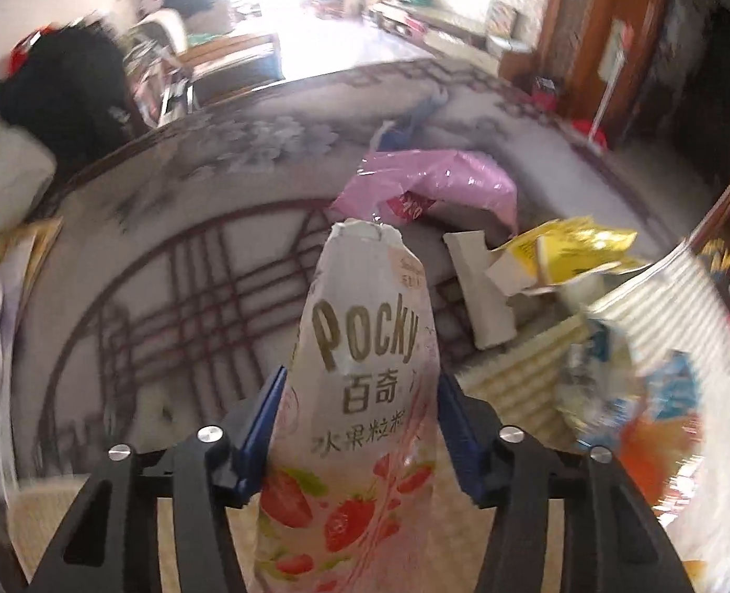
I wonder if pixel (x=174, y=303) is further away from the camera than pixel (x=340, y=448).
yes
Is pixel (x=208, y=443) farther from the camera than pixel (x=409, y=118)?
no
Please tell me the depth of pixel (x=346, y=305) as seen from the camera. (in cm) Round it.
9
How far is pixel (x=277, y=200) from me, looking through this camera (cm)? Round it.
24
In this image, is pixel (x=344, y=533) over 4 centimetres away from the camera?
yes
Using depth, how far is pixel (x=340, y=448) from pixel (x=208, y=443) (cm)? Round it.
4
